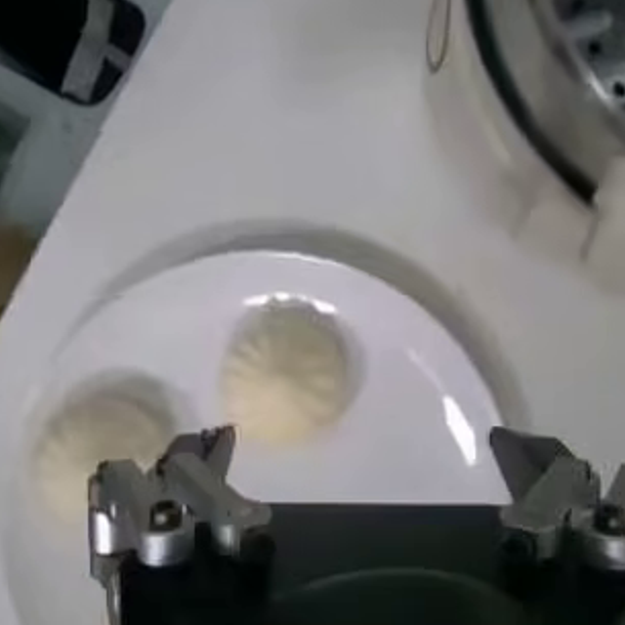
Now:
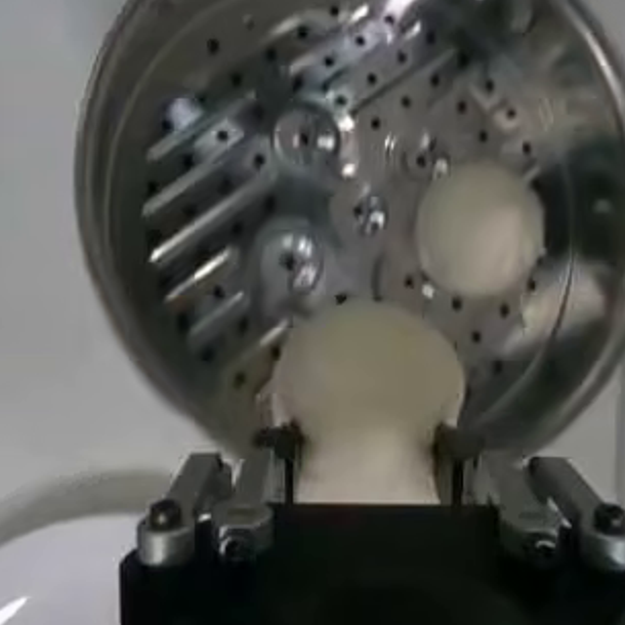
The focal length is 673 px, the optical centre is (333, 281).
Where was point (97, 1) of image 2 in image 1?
out of view
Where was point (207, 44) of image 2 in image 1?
out of view
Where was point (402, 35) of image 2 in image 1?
out of view
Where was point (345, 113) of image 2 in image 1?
out of view
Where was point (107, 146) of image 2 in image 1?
out of view
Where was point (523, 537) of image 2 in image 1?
on the gripper
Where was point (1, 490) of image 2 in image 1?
[238, 215]
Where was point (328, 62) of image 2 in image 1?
out of view
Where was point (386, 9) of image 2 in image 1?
out of view
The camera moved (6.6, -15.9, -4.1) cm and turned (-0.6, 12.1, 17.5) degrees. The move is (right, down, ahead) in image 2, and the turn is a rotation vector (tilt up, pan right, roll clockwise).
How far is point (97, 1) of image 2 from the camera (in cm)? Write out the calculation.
Match in image 1: out of view, so can't triangulate
Estimated depth ≈ 52.8 cm
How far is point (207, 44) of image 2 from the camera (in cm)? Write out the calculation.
Match in image 1: out of view, so can't triangulate
Estimated depth ≈ 37.9 cm
